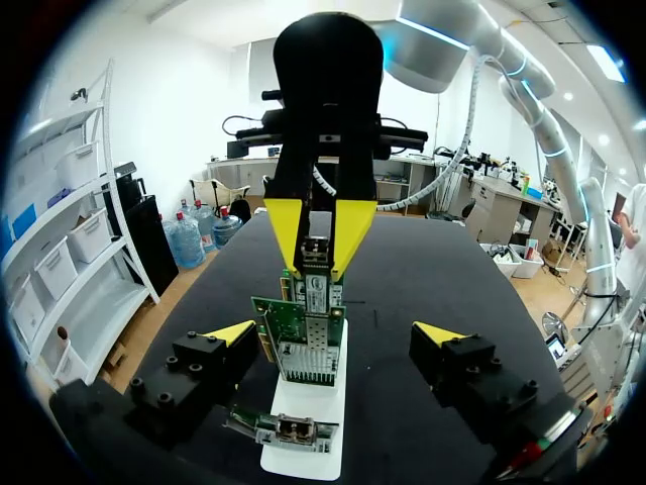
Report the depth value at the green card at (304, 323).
0.144 m
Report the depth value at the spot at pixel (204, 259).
1.656 m
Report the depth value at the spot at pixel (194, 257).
1.545 m
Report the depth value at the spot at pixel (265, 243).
0.495 m
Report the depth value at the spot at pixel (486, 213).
1.530 m
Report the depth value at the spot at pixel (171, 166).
1.594 m
